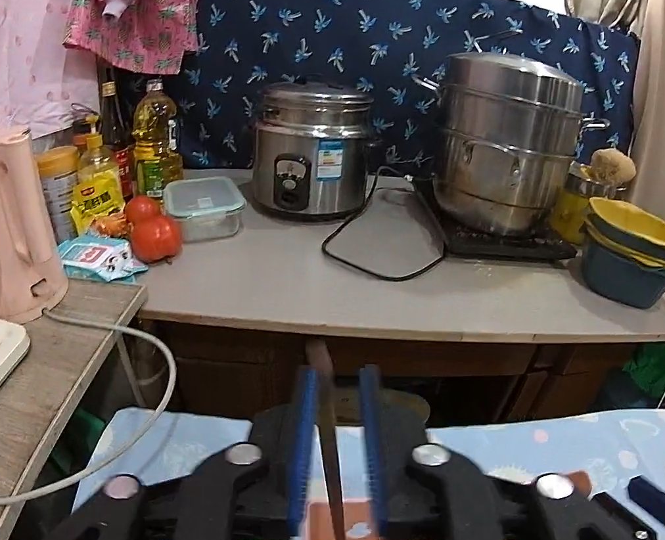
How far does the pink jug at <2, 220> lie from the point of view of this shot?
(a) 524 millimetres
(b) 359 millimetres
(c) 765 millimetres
b
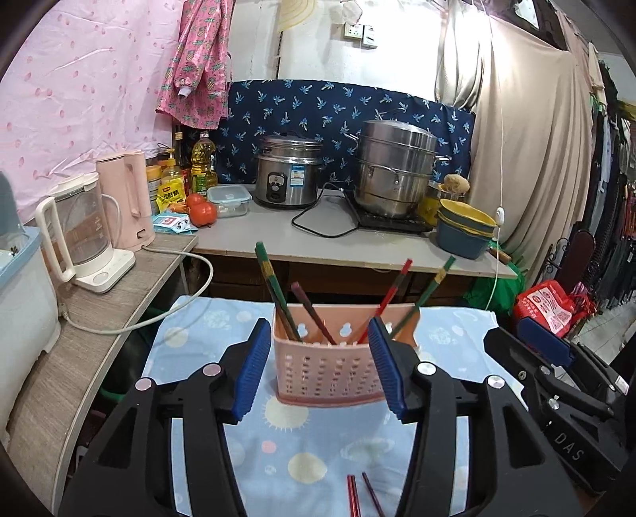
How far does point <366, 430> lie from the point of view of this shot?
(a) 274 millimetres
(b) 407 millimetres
a
